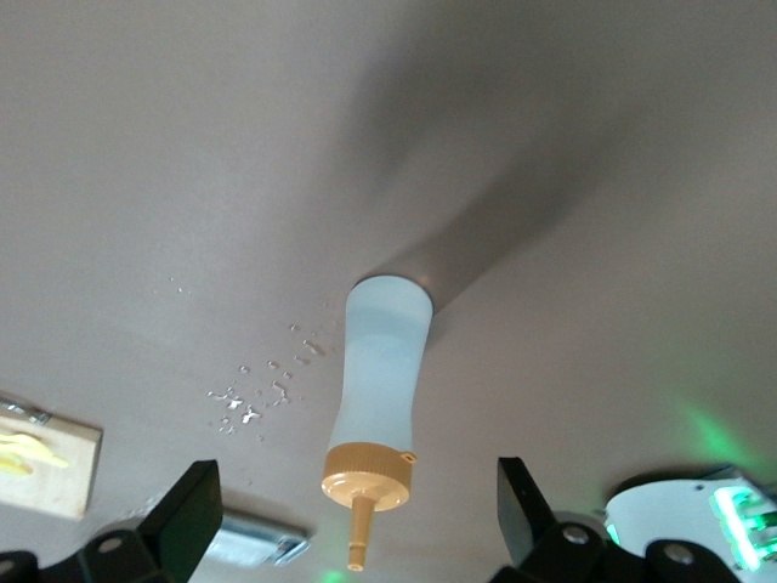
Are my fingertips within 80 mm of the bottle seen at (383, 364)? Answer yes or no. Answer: No
